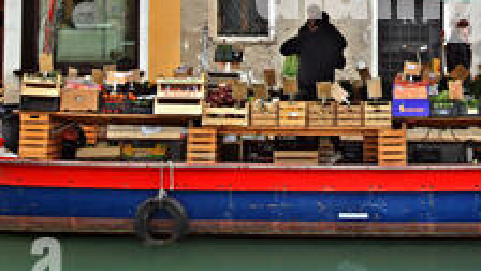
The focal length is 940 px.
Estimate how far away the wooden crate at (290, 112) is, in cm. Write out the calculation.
Edges: (278, 114), (307, 114)
Actual size ≈ 25.9 cm
Apparent size = 307 - 278 = 29 px
Depth = focal length × actual size / apparent size = 940 × 25.9 / 29 = 839.5 cm
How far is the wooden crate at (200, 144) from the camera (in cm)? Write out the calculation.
Edges: (202, 126), (202, 163)
Actual size ≈ 32.6 cm
Apparent size = 163 - 126 = 37 px
Depth = focal length × actual size / apparent size = 940 × 32.6 / 37 = 828.2 cm
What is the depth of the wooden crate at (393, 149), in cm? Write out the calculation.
Edges: (391, 128), (391, 165)
Actual size ≈ 33.2 cm
Apparent size = 165 - 128 = 37 px
Depth = focal length × actual size / apparent size = 940 × 33.2 / 37 = 843.5 cm
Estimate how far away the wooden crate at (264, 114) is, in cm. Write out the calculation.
Edges: (249, 113), (278, 113)
Actual size ≈ 26.0 cm
Apparent size = 278 - 249 = 29 px
Depth = focal length × actual size / apparent size = 940 × 26.0 / 29 = 842.8 cm
